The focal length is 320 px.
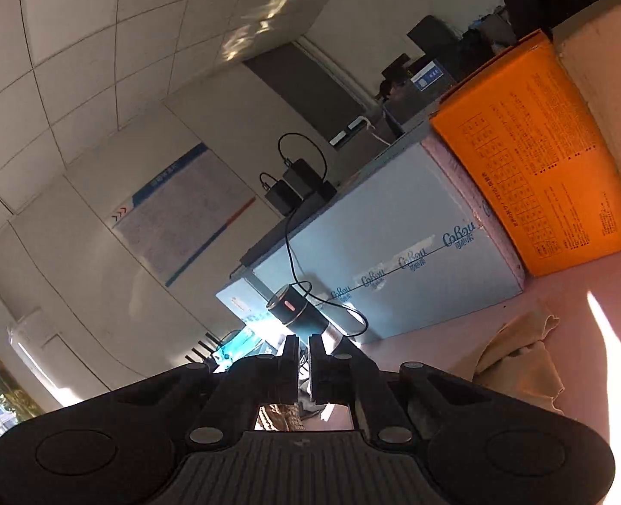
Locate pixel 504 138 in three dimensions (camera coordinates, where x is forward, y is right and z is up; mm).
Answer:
(319, 233, 138)

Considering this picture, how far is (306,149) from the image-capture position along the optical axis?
10.916 feet

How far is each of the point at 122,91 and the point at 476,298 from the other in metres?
2.72

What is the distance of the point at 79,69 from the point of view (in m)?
1.41

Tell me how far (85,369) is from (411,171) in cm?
233.9

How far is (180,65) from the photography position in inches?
93.66

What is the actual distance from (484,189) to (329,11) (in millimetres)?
4312

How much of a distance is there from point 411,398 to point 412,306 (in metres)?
0.49

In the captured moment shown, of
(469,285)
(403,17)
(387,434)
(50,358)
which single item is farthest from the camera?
(403,17)

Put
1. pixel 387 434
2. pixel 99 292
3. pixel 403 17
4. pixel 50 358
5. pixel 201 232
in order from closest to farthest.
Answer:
pixel 387 434 → pixel 50 358 → pixel 99 292 → pixel 201 232 → pixel 403 17

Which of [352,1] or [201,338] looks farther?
[352,1]

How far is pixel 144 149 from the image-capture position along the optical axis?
7.971 feet

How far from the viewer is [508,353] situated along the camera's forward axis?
33.8cm

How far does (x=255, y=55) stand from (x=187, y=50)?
4.147ft

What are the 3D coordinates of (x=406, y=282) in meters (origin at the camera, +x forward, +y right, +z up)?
(0.509, 0.157, -0.048)

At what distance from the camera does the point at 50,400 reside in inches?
63.28

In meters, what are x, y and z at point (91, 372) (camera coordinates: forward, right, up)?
(1.749, -1.530, -0.829)

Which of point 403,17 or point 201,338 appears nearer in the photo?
point 201,338

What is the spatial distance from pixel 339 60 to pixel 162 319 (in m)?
3.88

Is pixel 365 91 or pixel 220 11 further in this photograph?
pixel 365 91

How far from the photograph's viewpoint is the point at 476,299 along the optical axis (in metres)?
0.46

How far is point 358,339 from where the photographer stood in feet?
2.18

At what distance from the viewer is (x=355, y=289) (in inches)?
22.70
